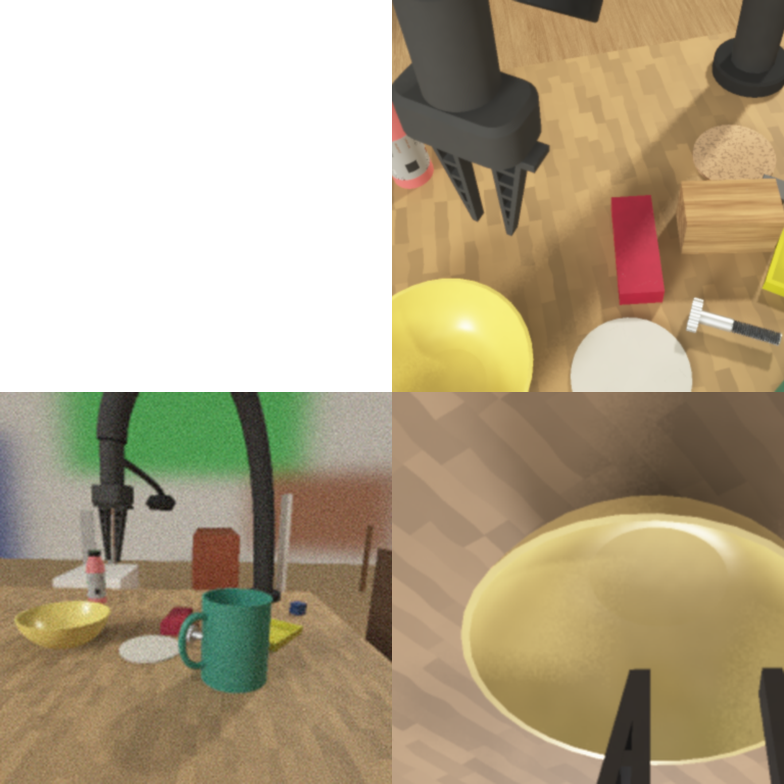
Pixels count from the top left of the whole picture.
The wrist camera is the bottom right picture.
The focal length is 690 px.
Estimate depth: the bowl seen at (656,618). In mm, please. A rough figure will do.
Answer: 321
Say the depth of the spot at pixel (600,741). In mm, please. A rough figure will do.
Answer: 324
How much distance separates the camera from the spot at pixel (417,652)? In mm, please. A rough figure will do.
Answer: 362
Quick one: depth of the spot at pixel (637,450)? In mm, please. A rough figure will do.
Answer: 261
